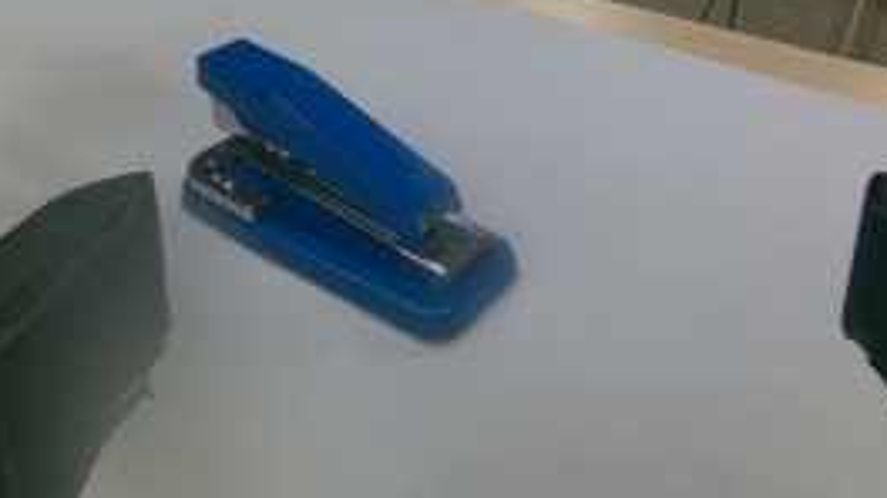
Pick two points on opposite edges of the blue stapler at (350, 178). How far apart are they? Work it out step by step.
Real size ~ 5.7 cm
Edges: (299, 270), (379, 126)
Apparent size = sqrt((379 - 299)**2 + (270 - 126)**2) = 165 px
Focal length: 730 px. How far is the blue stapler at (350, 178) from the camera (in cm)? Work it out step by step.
Depth = focal length * real size / apparent size = 730 * 5.7 / 165 = 25.2 cm
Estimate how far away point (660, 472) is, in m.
0.192
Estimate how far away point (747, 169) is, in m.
0.313
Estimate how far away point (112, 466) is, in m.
0.194
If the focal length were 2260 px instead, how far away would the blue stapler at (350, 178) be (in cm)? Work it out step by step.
Depth = focal length * real size / apparent size = 2260 * 5.7 / 165 = 78.1 cm
